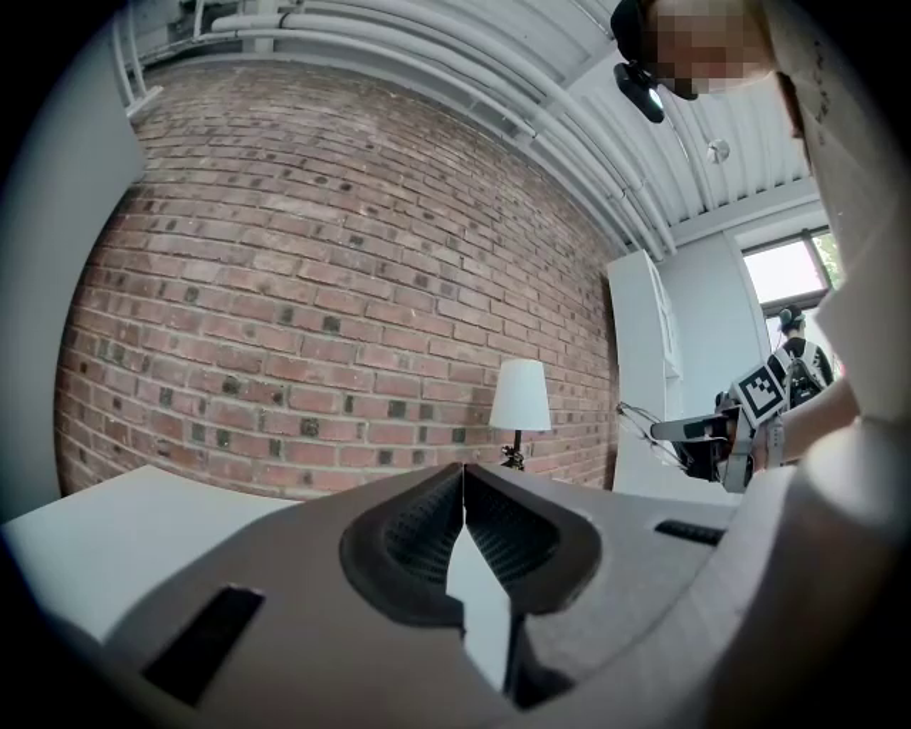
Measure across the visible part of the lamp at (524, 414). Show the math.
True size ≈ 14.2 cm
Endpoints: (491, 414), (548, 414)
Apparent size = 548 − 491 = 57 px
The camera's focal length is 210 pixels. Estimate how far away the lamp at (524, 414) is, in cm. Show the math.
Distance = focal length × true size ÷ apparent size = 210 × 14.2 ÷ 57 = 52.3 cm
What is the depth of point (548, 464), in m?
0.740
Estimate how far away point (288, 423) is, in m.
0.376
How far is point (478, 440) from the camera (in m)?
0.601
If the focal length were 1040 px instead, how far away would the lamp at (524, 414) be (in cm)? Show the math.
Distance = focal length × true size ÷ apparent size = 1040 × 14.2 ÷ 57 = 259.1 cm
